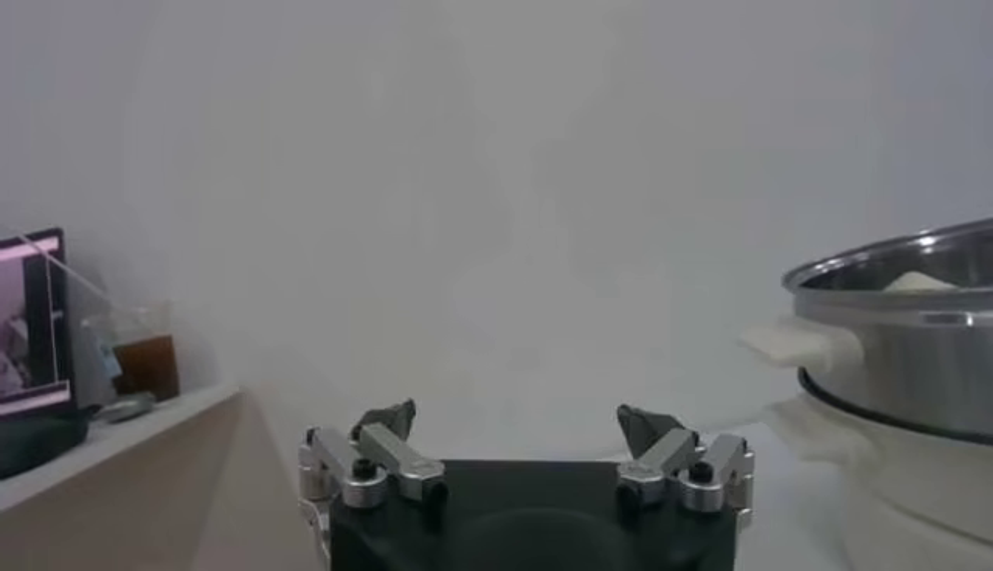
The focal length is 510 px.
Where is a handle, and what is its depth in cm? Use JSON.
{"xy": [792, 343], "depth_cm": 31.0}
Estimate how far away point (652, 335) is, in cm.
66.5
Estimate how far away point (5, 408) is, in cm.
64.4
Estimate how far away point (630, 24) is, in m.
0.638
